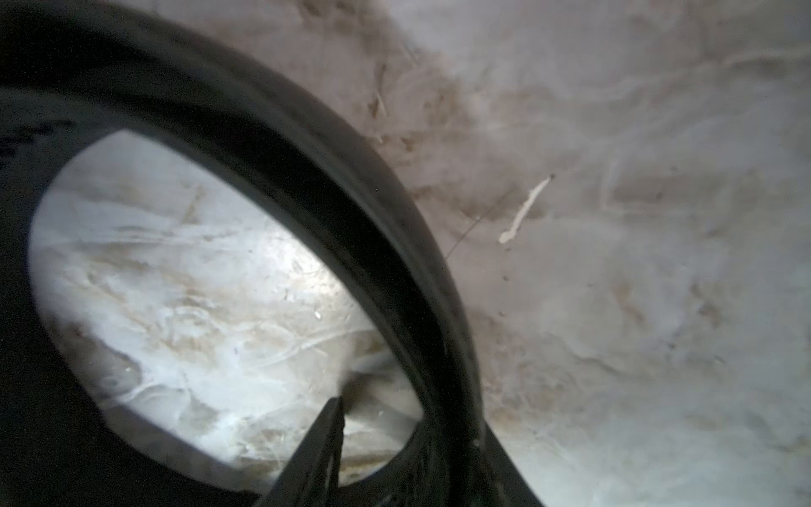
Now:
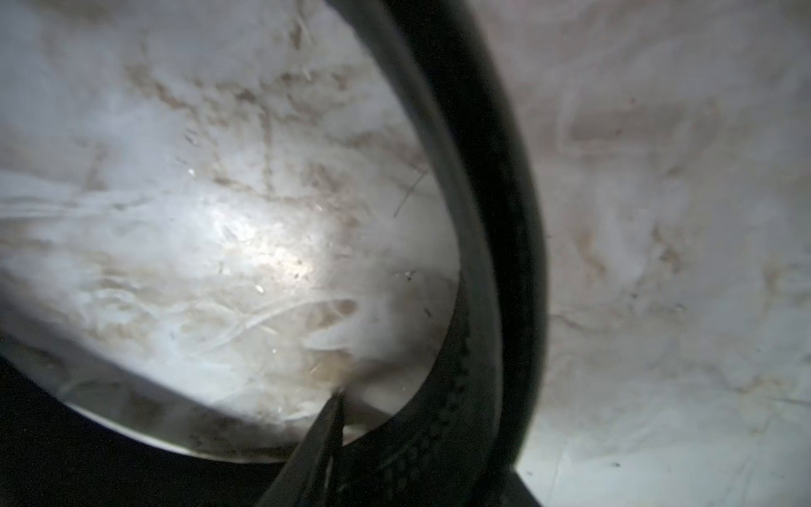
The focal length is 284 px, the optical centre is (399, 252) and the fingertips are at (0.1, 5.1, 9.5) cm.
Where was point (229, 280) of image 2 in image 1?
[292, 306]
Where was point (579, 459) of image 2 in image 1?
[610, 503]
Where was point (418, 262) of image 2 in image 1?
[463, 300]
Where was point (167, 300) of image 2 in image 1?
[236, 319]
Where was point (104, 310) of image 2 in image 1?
[181, 324]
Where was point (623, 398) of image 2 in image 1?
[657, 445]
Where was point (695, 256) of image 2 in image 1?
[736, 312]
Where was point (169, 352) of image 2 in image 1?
[231, 365]
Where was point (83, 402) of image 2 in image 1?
[149, 404]
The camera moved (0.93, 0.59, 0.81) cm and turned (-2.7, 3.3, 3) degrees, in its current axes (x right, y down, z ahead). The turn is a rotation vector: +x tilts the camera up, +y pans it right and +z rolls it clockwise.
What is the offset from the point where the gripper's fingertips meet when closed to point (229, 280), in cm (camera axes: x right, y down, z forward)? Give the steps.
Match in image 1: (292, 306)
Lens distortion: small
Corrected for the turn = (292, 306) rotated by (2.7, -3.3, -3) degrees = (277, 299)
Parallax in x = 277 - 229 = 48 px
Pixels from centre = 277 - 399 = -122 px
Depth = (focal length * move right - pixels from centre * move ahead) / parallax = (284 * 0.93 - (-122) * 0.81) / 48 = (264.12 - (-98.82)) / 48 = 362.94 / 48 = 7.6 cm
Right of the camera = (x - centre x) * depth / focal length = (229 - 399) * 7.6 / 284 = -4.5 cm
Down from the camera = (y - centre y) * depth / focal length = (280 - 252) * 7.6 / 284 = 0.7 cm
Offset = (right, down, depth) - fingertips = (-4.5, 0.7, 7.6) - (0.1, 5.1, 9.5) = (-4.6, -4.4, -1.9) cm
Between the fingers? no
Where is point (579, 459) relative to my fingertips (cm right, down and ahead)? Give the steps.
Match in image 1: (610, 503)
Lens distortion: small
Corrected for the turn = (610, 503) rotated by (2.7, -3.3, -3) degrees = (590, 461)
Parallax in x = 590 - 579 = 11 px
Pixels from centre = 590 - 399 = 191 px
Depth = (focal length * move right - pixels from centre * move ahead) / parallax = (284 * 0.93 - 191 * 0.81) / 11 = (264.12 - 154.71) / 11 = 109.41 / 11 = 9.9 cm
Right of the camera ~ 6.3 cm
Down from the camera ~ 6.8 cm
Offset = (right, down, depth) - fingertips = (6.3, 6.8, 9.9) - (0.1, 5.1, 9.5) = (6.2, 1.7, 0.4) cm
Between the fingers? no
